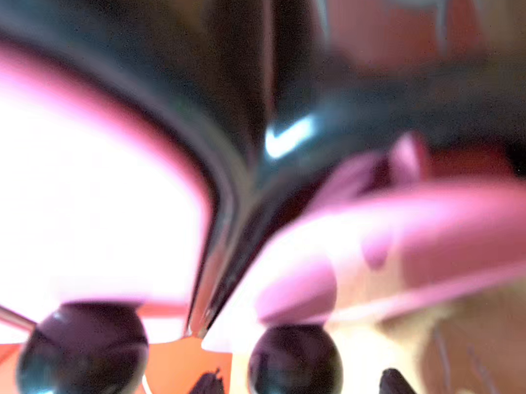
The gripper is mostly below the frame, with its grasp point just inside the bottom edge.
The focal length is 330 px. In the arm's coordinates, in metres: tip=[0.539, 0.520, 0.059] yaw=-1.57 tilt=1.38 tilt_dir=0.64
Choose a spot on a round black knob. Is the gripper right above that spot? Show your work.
Round black knob: at (293, 376)
Where the gripper would land: (302, 390)
Gap right in the picture ≈ 0.016 m, after correcting for the viewing angle (in raw pixels, the point is left of the landing spot)
Gap up in the picture ≈ 0.004 m
Picture right, in the arm's axes = (cos(yaw), sin(yaw)) = (cos(-1.57), sin(-1.57)) = (0.001, -1.000)
Picture up, in the arm's axes = (-sin(yaw), cos(yaw)) = (1.000, 0.001)
Move = gap right × picture right + gap up × picture up = 0.016 × (0.001, -1.000) + 0.004 × (1.000, 0.001) = (0.004, -0.016) m
Goal = tip + move = (0.539, 0.520) + (0.004, -0.016) = (0.543, 0.504) m
Distance to move = √(0.004² + (-0.016)²) = 0.016 m
Lined up (within 0.02 m)? 0.016 < 0.02, so yes
